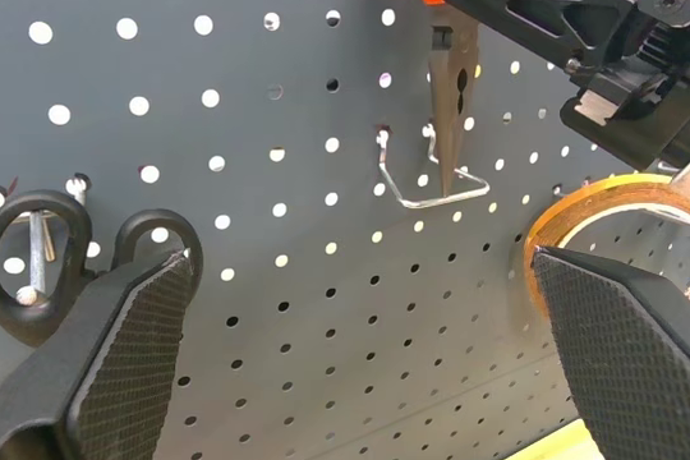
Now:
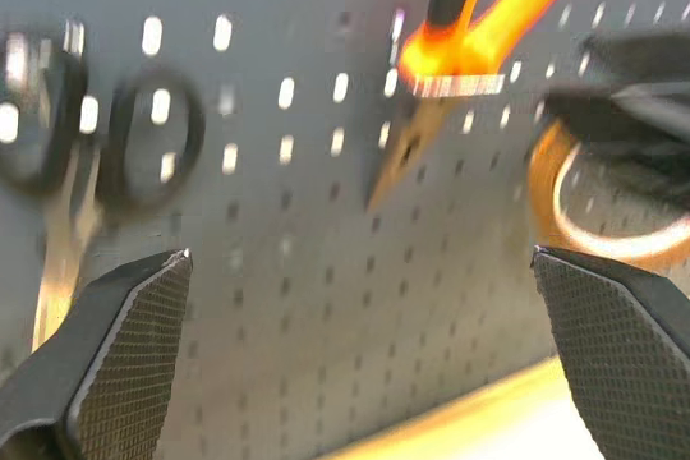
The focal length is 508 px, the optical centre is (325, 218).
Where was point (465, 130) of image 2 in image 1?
[455, 221]
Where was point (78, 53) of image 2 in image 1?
[81, 202]
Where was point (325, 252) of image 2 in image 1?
[325, 353]
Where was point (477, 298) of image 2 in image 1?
[480, 377]
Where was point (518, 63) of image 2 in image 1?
[500, 161]
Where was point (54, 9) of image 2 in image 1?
[58, 167]
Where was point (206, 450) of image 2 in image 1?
out of view
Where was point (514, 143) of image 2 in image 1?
[503, 232]
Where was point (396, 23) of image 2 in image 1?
[381, 141]
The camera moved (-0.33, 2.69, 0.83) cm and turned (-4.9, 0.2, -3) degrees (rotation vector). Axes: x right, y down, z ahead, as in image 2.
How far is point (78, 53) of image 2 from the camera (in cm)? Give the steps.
In image 1: (81, 202)
Lens distortion: small
With the camera's turn undone = (81, 202) rotated by (4.9, -0.2, 3) degrees = (79, 145)
Shift in y = 145 - 53 = 92 px
Pixels from centre = 145 - 218 = -73 px
Depth = (focal length * move down - pixels from centre * move ahead) / shift = (508 * 2.69 - (-73) * 0.83) / 92 = (1366.52 - (-60.59)) / 92 = 1427.11 / 92 = 15.5 cm
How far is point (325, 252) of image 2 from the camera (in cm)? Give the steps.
In image 1: (325, 353)
Lens distortion: small
With the camera's turn undone = (325, 353) rotated by (4.9, -0.2, 3) degrees = (317, 307)
Shift in y = 307 - 252 = 55 px
Pixels from centre = 307 - 218 = 89 px
Depth = (focal length * move down - pixels from centre * move ahead) / shift = (508 * 2.69 - 89 * 0.83) / 55 = (1366.52 - 73.87) / 55 = 1292.65 / 55 = 23.5 cm
